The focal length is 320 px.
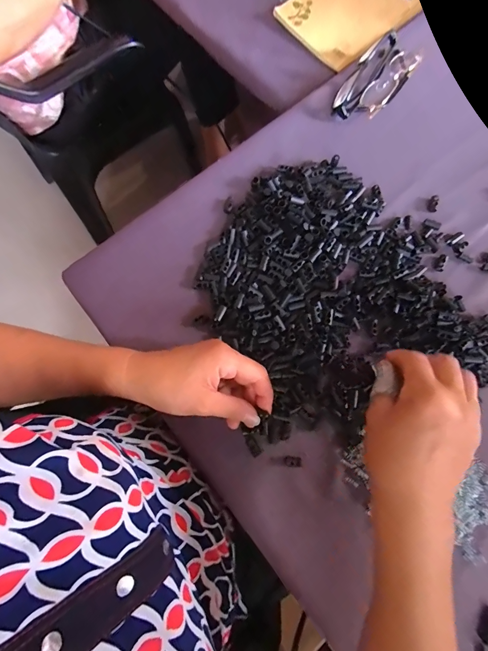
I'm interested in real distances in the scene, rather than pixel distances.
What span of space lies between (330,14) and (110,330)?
0.550 m

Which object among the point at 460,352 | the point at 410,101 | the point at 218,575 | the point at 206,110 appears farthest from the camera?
the point at 206,110

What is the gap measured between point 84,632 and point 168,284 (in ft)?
0.938

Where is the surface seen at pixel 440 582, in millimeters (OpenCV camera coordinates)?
(126, 165, 208)

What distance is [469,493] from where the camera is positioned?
308mm

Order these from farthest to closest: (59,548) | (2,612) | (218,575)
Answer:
(218,575) → (59,548) → (2,612)

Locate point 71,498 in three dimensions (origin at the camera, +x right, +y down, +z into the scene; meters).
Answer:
(-0.106, 0.106, 0.200)

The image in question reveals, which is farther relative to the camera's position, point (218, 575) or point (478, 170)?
point (478, 170)

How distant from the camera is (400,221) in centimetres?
38.0

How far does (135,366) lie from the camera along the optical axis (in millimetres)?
282

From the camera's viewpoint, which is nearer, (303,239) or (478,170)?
(303,239)

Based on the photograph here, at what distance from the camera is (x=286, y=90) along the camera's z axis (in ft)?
1.506

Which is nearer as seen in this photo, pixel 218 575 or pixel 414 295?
pixel 218 575

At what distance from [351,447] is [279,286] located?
0.597 feet

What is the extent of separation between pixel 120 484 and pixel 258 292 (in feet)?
0.721

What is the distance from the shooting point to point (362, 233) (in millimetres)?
372

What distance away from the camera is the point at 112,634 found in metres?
0.183

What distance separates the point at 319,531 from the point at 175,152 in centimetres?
88.8

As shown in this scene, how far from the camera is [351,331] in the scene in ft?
1.150

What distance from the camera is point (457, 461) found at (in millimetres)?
232

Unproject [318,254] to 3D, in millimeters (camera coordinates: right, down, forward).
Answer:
(83, -79, 361)

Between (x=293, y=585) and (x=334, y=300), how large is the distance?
10.94 inches

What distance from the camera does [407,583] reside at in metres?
0.204
